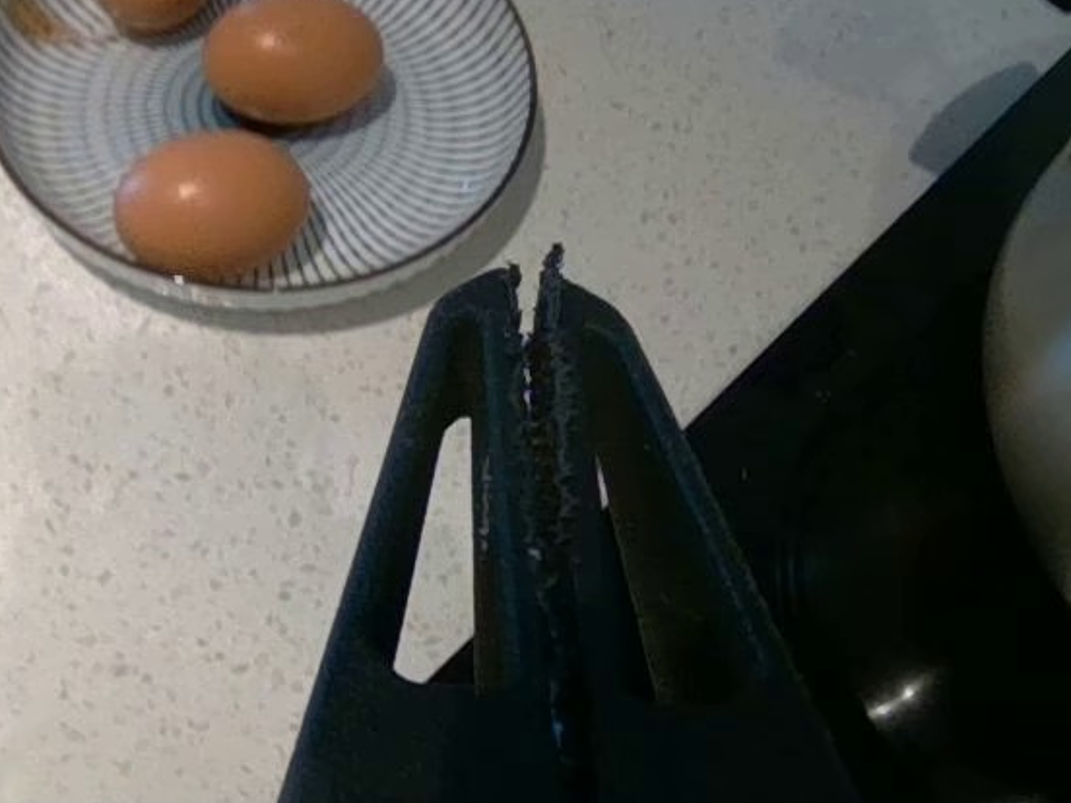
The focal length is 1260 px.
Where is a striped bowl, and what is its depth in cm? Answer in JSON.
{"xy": [90, 90], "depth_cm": 42.3}
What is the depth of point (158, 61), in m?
0.432
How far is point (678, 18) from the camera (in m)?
0.478
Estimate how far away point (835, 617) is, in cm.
35.7
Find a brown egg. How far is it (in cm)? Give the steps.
Position in the image: (295, 57)
Opposite edges: (204, 58), (383, 58)
Size in the image = 383 - 204 = 179 px
Physical size ≈ 5.7 cm
Depth = focal length * physical size / size in the image = 1260 * 5.7 / 179 = 40.1 cm
